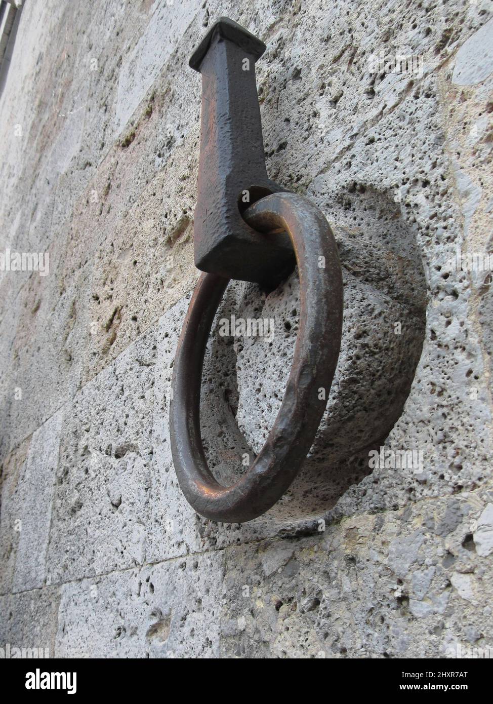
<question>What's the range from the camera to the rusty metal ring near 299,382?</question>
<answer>roughly 36.8 centimetres</answer>
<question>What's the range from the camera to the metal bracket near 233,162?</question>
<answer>roughly 45.5 centimetres</answer>
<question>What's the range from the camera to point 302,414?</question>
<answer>roughly 36.7 centimetres</answer>
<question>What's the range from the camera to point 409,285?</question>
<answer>roughly 40.8 centimetres</answer>
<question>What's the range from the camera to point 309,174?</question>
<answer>roughly 47.4 centimetres</answer>
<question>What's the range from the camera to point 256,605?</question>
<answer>roughly 43.9 centimetres</answer>
